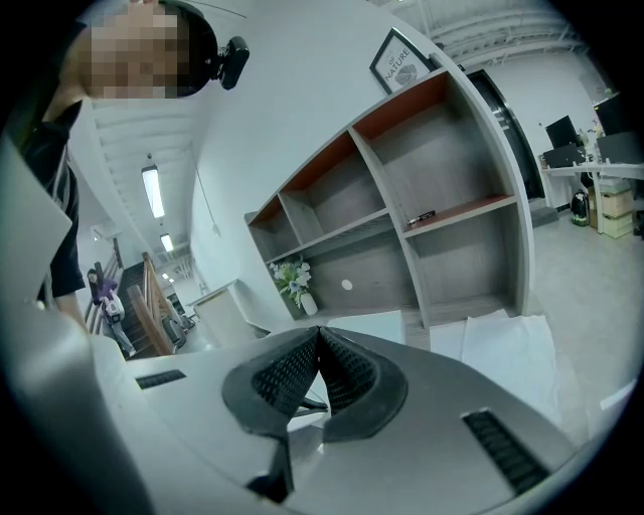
Operator: Find the depth of point <278, 248>. In centimetres, please.
Robot: Roughly 78.5 cm.
Operator: What's the depth of point <297, 131> in this frame? In centimetres, please.
Robot: Depth: 49.2 cm.
Operator: Is point <347, 292> less than 40 cm from the camera?
Robot: no
